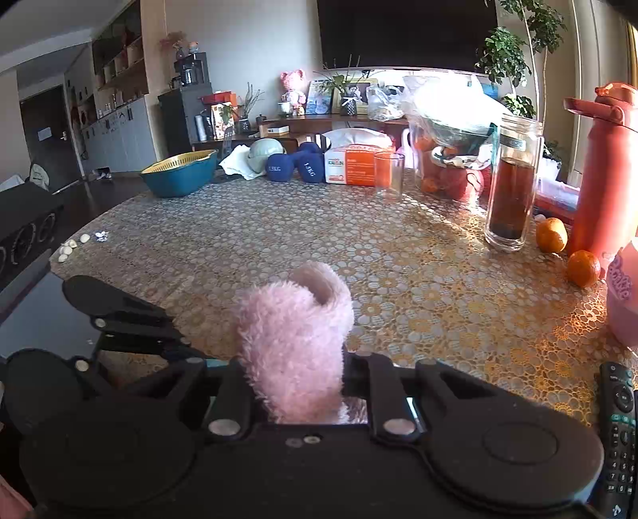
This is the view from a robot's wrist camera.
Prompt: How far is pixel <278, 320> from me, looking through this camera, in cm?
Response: About 8.2 cm

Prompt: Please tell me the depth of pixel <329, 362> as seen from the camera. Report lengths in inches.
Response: About 3.3 in

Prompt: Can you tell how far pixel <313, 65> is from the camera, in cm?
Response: About 177.4 cm

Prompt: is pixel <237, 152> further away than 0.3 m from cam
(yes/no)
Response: Yes

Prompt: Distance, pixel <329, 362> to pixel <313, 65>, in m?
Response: About 2.274 m

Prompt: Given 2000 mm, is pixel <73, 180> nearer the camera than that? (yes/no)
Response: No

